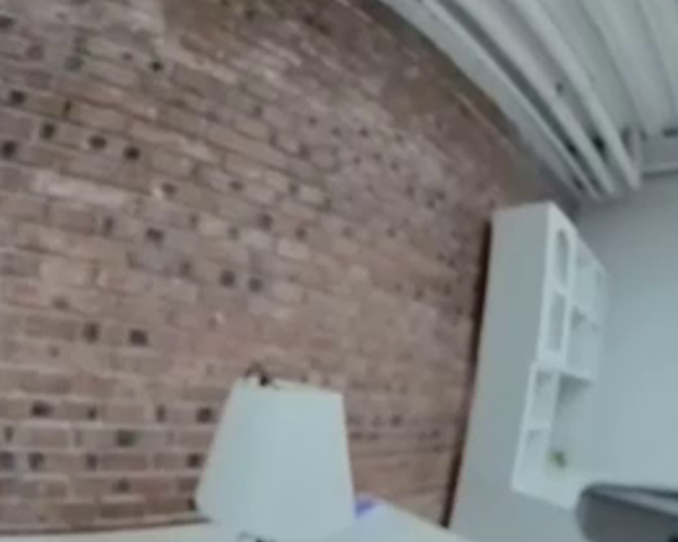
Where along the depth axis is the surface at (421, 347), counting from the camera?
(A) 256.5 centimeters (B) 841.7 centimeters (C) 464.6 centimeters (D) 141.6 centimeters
D

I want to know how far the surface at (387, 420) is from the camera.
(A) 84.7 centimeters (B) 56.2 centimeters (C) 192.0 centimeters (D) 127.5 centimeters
D

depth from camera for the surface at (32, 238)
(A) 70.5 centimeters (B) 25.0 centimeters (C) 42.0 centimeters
A

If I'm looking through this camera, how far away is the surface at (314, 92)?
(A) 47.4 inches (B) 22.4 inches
A

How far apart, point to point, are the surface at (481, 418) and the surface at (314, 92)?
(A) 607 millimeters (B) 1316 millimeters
B

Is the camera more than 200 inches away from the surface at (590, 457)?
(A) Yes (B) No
B

